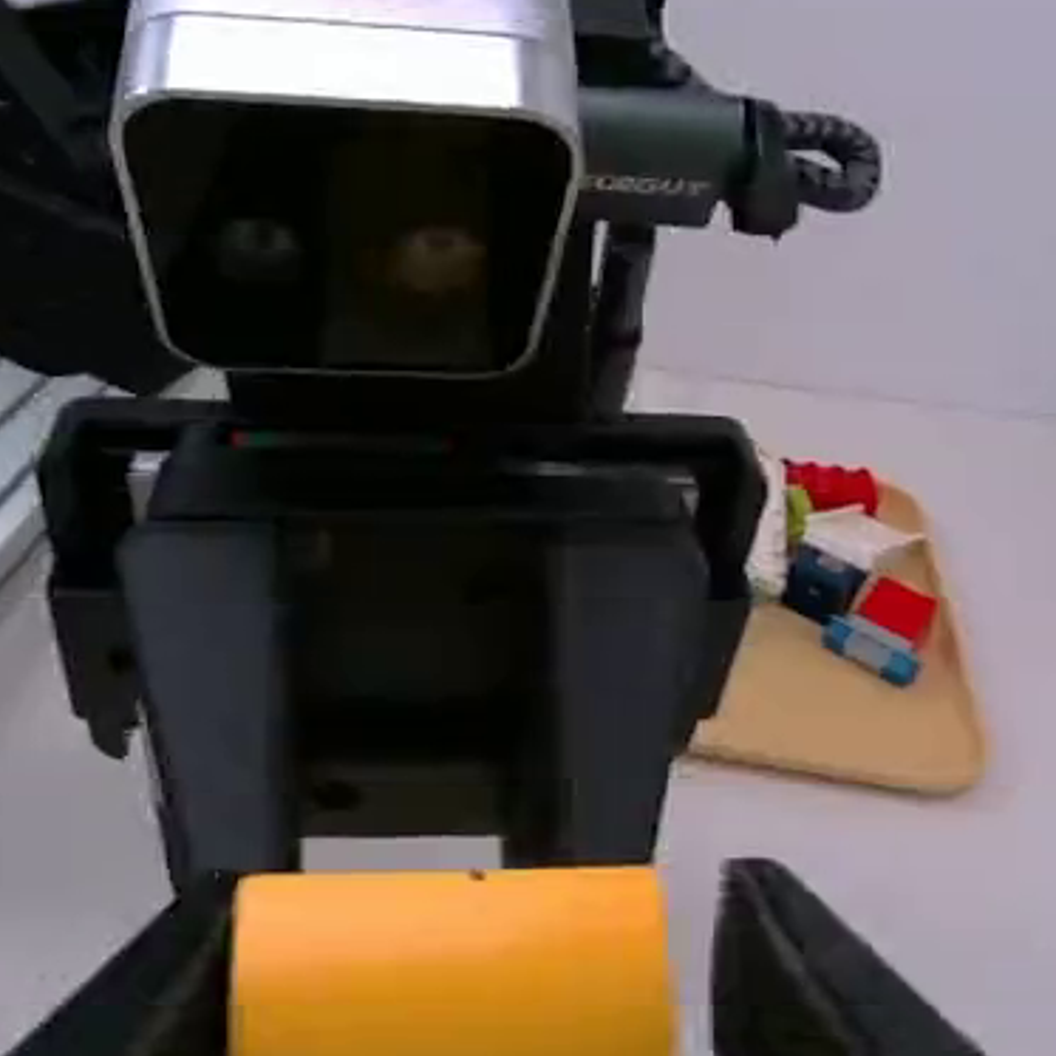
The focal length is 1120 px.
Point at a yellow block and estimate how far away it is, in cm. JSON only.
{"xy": [434, 1029], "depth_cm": 7.8}
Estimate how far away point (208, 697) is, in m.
0.126
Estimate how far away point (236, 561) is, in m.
0.135
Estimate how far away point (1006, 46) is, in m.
0.698
